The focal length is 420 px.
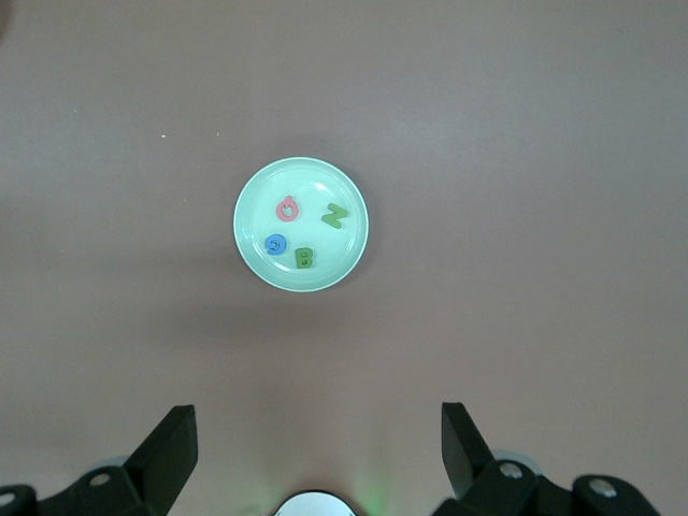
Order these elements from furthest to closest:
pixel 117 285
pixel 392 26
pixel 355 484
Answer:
pixel 355 484, pixel 117 285, pixel 392 26

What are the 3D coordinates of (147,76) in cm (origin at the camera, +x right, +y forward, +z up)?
(-29.1, 60.5, 26.8)

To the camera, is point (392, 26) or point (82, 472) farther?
point (82, 472)

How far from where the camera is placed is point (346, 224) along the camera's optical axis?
0.630 m

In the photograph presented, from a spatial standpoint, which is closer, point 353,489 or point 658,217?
point 658,217

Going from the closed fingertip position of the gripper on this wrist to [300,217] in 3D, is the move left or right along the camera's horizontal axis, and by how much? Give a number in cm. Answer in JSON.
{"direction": "left", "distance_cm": 5.9}

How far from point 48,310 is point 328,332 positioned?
456 millimetres

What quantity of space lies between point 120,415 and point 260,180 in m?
0.466

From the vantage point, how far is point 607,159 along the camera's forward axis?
1.999 ft

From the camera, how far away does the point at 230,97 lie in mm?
607

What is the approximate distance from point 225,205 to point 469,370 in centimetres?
46.4

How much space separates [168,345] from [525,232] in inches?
23.31

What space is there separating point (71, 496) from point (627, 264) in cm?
73.4

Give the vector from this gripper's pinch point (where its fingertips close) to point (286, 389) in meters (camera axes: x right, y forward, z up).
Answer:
(-0.088, 0.519, -0.154)

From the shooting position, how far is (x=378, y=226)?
2.080ft

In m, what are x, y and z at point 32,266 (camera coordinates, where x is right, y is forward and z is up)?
(-0.501, 0.658, -0.010)

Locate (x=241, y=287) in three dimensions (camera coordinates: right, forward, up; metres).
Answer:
(-0.165, 0.655, -0.044)

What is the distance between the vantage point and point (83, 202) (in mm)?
637

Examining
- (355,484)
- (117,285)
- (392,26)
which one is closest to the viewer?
(392,26)

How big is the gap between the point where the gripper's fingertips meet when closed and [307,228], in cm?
48.5

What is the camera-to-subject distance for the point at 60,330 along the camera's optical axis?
0.675 m

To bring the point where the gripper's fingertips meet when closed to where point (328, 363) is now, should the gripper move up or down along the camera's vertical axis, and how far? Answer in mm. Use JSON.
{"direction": "down", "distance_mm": 109}

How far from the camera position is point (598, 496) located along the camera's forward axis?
92 mm

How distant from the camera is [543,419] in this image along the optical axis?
2.236 feet

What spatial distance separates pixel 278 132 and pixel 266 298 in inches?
9.98

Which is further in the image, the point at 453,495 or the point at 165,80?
the point at 453,495

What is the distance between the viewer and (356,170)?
0.621 meters
